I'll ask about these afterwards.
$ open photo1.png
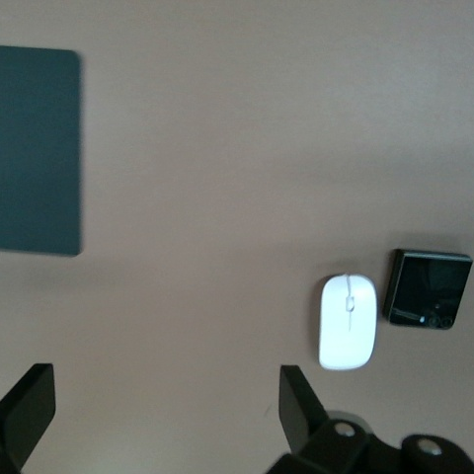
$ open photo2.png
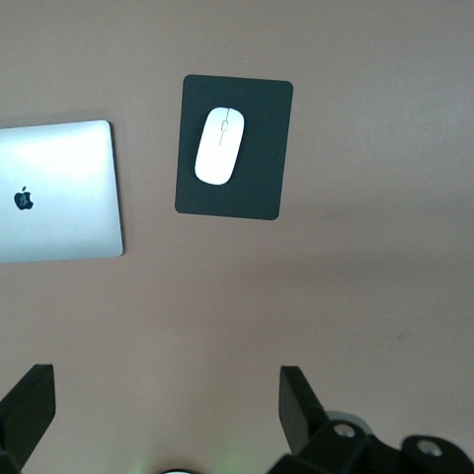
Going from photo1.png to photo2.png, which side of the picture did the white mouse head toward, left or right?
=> left
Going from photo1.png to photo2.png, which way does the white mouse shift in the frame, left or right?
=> left
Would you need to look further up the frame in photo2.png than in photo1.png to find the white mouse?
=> yes
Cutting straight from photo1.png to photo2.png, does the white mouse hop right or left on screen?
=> left
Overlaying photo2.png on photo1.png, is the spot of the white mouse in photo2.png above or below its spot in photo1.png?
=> above
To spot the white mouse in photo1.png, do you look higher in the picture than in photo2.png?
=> no
